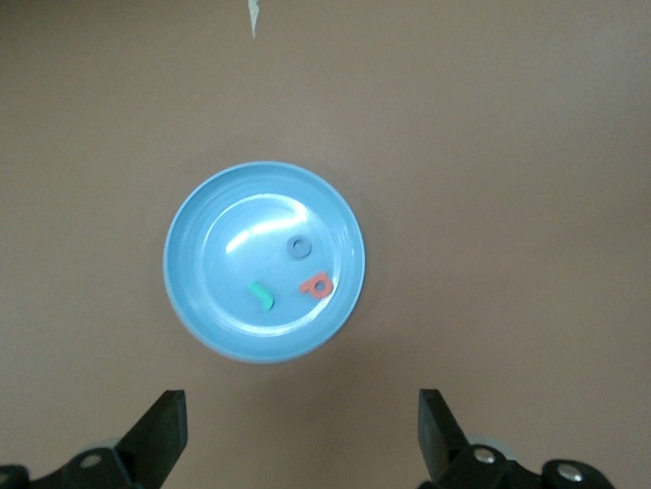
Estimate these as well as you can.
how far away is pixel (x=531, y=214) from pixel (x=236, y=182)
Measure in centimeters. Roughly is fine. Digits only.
32
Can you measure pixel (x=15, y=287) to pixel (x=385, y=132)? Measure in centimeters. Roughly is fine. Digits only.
42
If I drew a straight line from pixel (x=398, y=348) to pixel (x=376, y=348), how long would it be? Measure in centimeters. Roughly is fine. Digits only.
2
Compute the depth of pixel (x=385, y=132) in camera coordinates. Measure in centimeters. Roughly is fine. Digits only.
43
